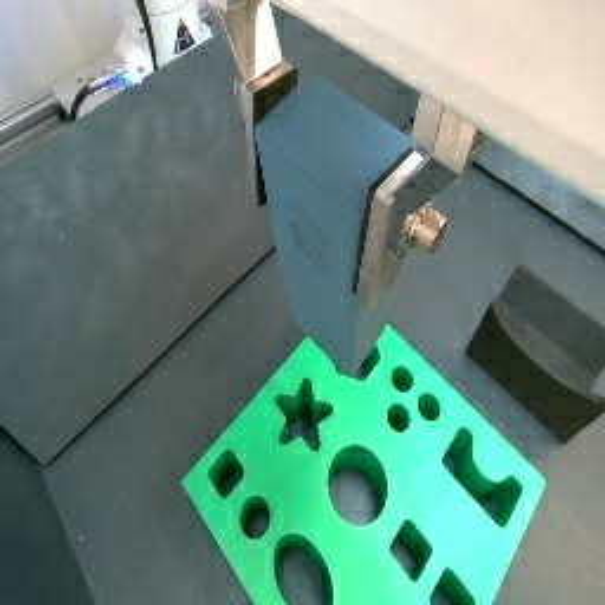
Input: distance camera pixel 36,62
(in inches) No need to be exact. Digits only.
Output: 27
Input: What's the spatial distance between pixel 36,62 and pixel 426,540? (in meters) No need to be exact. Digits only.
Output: 0.84
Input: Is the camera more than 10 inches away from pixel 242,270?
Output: yes
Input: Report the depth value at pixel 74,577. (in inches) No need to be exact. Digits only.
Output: 13
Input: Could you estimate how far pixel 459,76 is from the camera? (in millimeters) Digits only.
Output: 63
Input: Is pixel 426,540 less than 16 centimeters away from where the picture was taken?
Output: no
